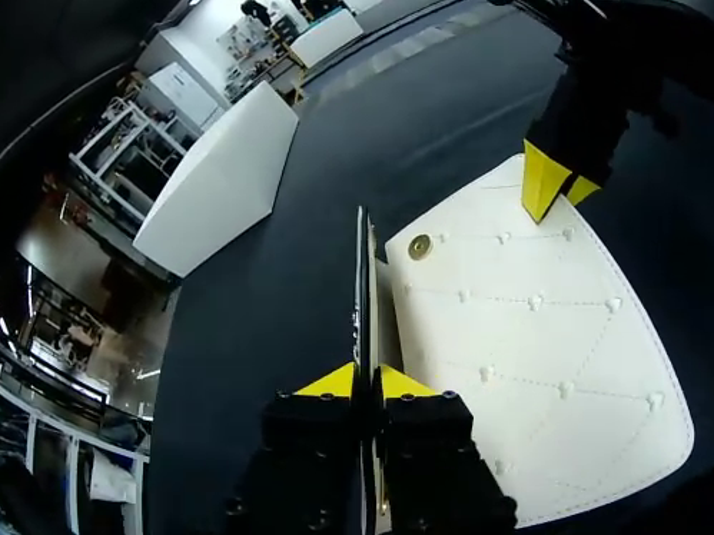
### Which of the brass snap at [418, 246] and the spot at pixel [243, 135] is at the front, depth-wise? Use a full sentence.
The nearer to the camera, of the brass snap at [418, 246] and the spot at pixel [243, 135], is the brass snap at [418, 246].

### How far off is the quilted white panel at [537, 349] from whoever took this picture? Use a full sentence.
The quilted white panel at [537, 349] is at a depth of 122 mm.

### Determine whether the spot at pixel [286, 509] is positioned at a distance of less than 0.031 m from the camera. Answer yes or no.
No.

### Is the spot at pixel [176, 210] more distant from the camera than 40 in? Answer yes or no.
No.

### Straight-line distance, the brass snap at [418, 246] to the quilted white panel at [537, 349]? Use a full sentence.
As the crow flies, the brass snap at [418, 246] to the quilted white panel at [537, 349] is 109 mm.

